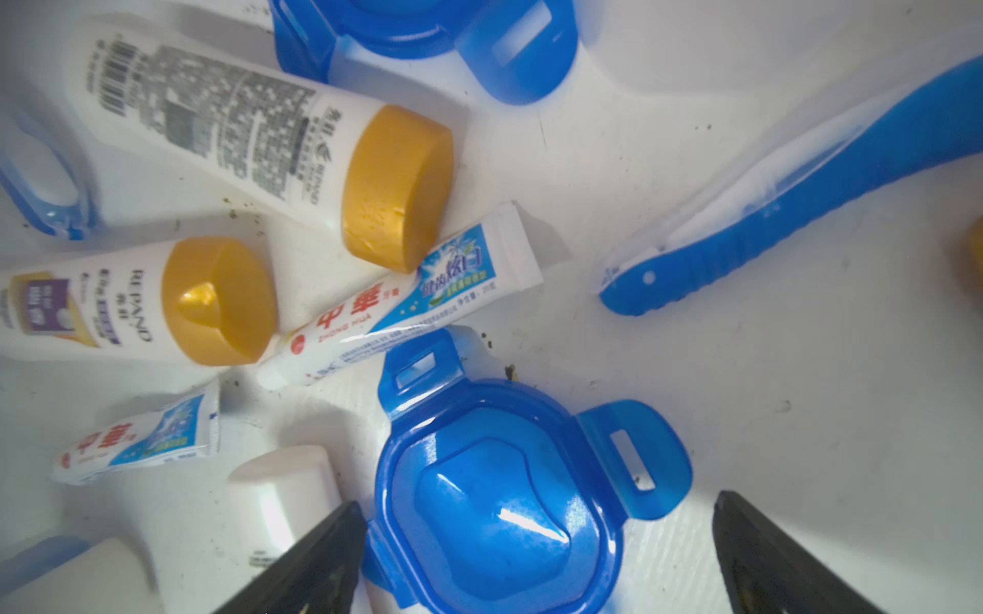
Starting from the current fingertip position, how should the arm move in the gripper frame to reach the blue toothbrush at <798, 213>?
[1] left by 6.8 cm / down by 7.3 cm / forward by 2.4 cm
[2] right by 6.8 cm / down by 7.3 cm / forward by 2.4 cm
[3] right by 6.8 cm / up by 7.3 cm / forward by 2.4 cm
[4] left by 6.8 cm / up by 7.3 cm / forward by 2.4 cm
[3]

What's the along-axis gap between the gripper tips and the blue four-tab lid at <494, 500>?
1.2 cm

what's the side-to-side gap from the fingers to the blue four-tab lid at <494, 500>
Left by 0.8 cm

